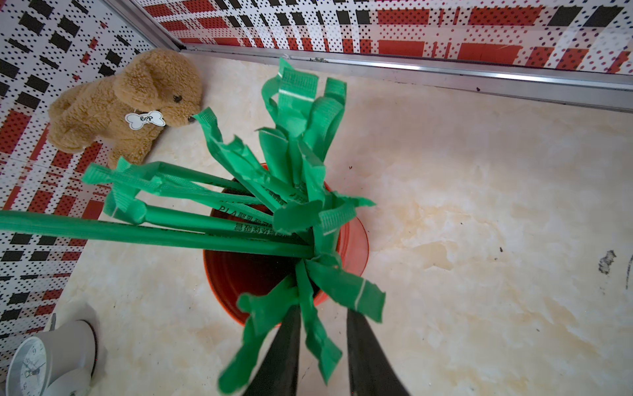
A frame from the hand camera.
<question>Move the end effector until it points at the bone-shaped tag — how far in each direction, sideways and vertical? Answer in a sentence.</question>
<answer>Relative to where the gripper currently aims, the bone-shaped tag lies 303 mm to the left and 24 mm up.</answer>
<question>How far is the bone-shaped tag in front of your fingers, counting only the direction they point? Answer in a sentence.</question>
<answer>Along the tool axis, the bone-shaped tag sits beyond the tool tip by 332 mm.</answer>
